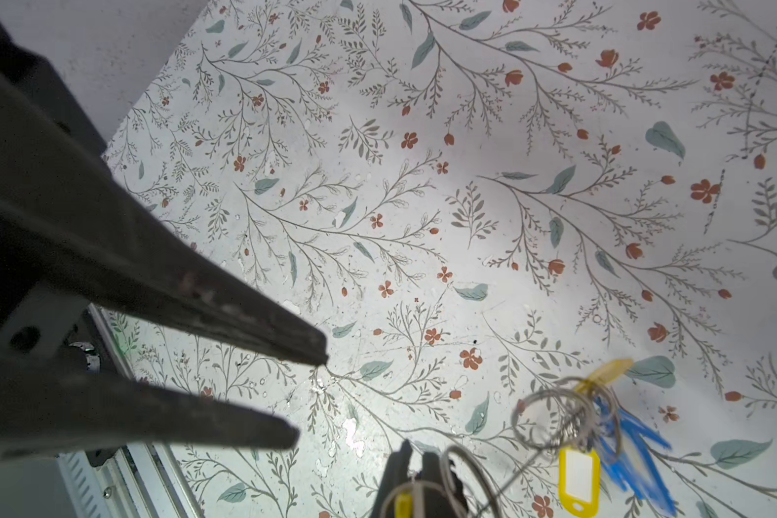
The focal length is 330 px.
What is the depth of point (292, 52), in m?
0.39
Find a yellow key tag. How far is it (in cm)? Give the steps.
Pixel: (577, 464)
Edge pixels: (578, 517), (579, 451)
Apparent size = √((579 - 578)² + (517 - 451)²) = 66 px
Real size ≈ 4.3 cm
Distance from the camera = focal length × real size / apparent size = 330 × 4.3 / 66 = 21.5 cm
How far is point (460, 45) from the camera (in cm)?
31.9
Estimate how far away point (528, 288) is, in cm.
25.9
